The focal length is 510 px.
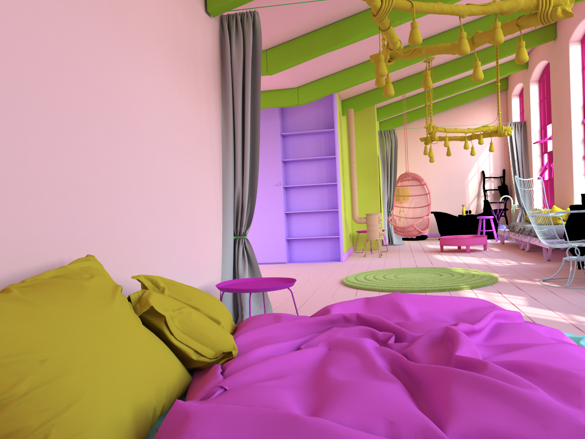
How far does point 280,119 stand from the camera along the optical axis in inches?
359

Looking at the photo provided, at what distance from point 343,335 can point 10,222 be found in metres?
1.46

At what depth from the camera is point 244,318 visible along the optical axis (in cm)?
429

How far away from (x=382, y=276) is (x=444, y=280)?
89cm

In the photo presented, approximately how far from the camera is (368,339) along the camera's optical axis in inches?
82.2

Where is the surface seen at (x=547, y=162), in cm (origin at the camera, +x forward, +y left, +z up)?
(1108, -557, 138)

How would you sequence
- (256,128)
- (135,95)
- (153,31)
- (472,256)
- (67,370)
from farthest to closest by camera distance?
(472,256) > (256,128) > (153,31) > (135,95) > (67,370)

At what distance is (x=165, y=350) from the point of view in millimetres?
1962

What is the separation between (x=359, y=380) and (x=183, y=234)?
222 centimetres

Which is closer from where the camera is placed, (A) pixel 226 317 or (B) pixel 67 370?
(B) pixel 67 370

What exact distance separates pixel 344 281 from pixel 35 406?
5194mm

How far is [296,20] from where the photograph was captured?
221 inches

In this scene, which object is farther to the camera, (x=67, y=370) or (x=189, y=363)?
(x=189, y=363)

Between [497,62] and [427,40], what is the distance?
2.11 m

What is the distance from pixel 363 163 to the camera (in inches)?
432

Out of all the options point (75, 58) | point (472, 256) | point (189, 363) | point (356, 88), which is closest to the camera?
point (189, 363)

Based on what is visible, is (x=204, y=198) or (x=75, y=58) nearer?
(x=75, y=58)

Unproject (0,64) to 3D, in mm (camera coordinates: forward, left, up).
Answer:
(1979, 1139, 629)

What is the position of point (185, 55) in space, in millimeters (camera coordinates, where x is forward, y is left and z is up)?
(3788, 797, 1272)

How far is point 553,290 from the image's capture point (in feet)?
17.2

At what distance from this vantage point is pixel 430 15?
6781 millimetres

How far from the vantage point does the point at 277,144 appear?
906cm

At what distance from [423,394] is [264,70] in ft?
17.1
